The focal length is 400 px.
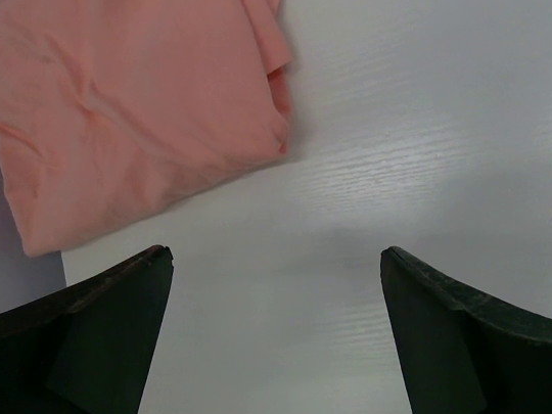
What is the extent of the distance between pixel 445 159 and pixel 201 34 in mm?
158

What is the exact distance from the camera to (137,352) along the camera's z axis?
12.1cm

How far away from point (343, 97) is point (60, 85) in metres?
0.199

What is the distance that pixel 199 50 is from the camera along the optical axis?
23.7 cm

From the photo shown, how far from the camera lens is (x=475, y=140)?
0.212 metres

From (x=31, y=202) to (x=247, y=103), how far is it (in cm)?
19.6

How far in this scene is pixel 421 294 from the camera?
0.104 metres

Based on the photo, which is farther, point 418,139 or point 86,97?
point 86,97

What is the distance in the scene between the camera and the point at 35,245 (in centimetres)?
30.7

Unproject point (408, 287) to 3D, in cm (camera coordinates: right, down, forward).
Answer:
(3.9, 2.4, 11.5)

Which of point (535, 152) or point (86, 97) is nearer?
point (535, 152)

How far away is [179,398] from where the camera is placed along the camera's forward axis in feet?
0.972

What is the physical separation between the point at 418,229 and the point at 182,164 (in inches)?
5.71

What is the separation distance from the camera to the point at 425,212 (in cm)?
22.4

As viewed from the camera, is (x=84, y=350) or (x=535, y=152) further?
(x=535, y=152)

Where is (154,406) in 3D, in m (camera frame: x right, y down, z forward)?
(-0.093, 0.152, 0.306)

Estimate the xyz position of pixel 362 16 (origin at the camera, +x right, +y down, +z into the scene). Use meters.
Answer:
(0.051, -0.112, 0.234)

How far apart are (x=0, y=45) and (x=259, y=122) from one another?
21.1 centimetres

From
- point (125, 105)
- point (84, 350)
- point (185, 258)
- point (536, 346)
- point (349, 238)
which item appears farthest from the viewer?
point (185, 258)

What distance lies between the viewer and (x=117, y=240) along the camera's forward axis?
0.315 m

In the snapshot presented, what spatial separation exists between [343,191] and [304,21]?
10.9 cm

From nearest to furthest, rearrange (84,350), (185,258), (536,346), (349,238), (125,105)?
1. (536,346)
2. (84,350)
3. (349,238)
4. (125,105)
5. (185,258)

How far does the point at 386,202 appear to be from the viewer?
0.232 meters
